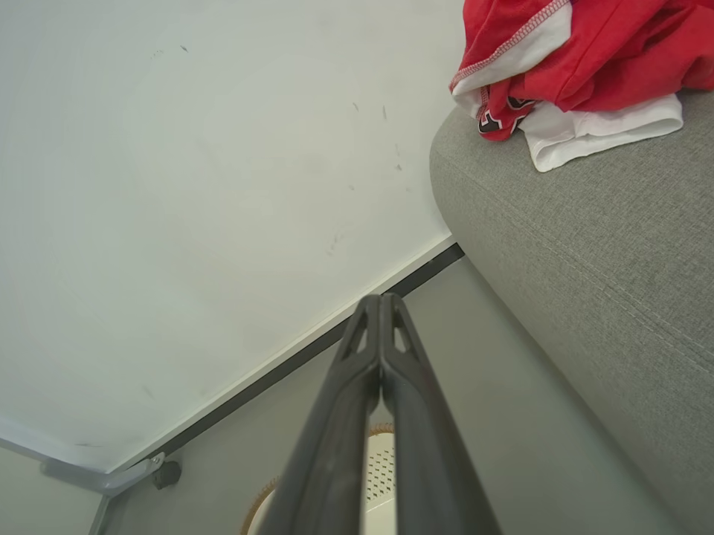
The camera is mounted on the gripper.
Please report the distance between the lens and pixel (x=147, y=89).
Roughly 557 millimetres
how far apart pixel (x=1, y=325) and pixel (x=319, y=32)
Roughly 798 millimetres
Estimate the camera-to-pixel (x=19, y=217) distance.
Roughly 626 millimetres
